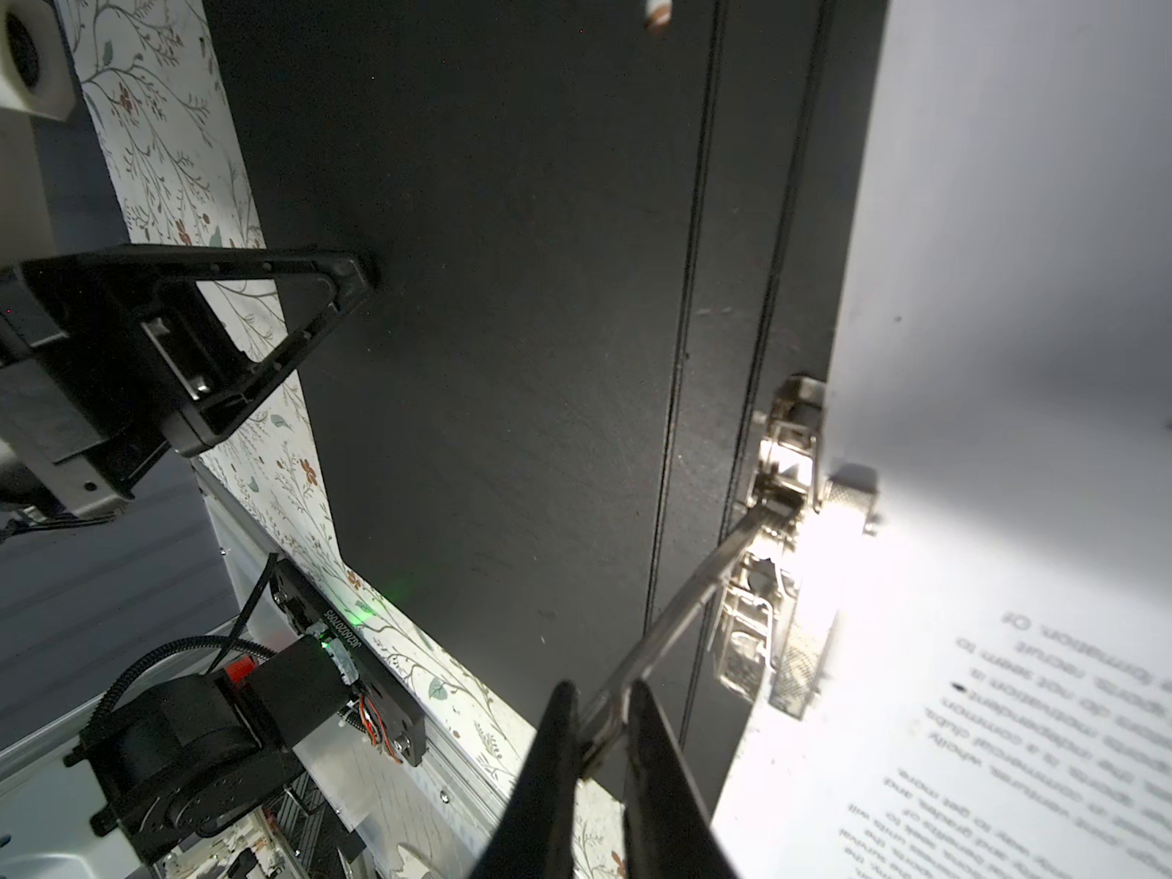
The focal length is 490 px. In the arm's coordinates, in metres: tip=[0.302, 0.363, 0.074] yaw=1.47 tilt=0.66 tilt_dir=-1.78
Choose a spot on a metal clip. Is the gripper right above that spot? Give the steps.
Metal clip: pixel (776, 517)
Where the gripper would land: (609, 696)
Offset right in the picture ≈ 0.013 m
Offset up in the picture ≈ 0.018 m
Picture right, in the arm's axes = (cos(yaw), sin(yaw)) = (cos(1.47), sin(1.47)) = (0.101, 0.995)
Picture up, in the arm's axes = (-sin(yaw), cos(yaw)) = (-0.995, 0.101)
Move = offset right * picture right + offset up * picture up = 0.013 * (0.101, 0.995) + 0.018 * (-0.995, 0.101) = (-0.017, 0.015) m
New position = tip + move = (0.302, 0.363) + (-0.017, 0.015) = (0.285, 0.378) m
Length of the move = sqrt((-0.017)^2 + 0.015^2) = 0.023 m
Lined up (within 0.02 m)? 0.023 >= 0.02, so no
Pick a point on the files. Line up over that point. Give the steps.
Files: pixel (1066, 533)
Where the gripper would land: (609, 696)
Offset right in the picture ≈ 0.063 m
Offset up in the picture ≈ 0.031 m
Picture right, in the arm's axes = (cos(yaw), sin(yaw)) = (cos(1.47), sin(1.47)) = (0.101, 0.995)
Picture up, in the arm's axes = (-sin(yaw), cos(yaw)) = (-0.995, 0.101)
Move = offset right * picture right + offset up * picture up = 0.063 * (0.101, 0.995) + 0.031 * (-0.995, 0.101) = (-0.024, 0.066) m
New position = tip + move = (0.302, 0.363) + (-0.024, 0.066) = (0.278, 0.429) m
Length of the move = sqrt((-0.024)^2 + 0.066^2) = 0.070 m
Already lined up (within 0.02 m)? 0.070 >= 0.02, so no
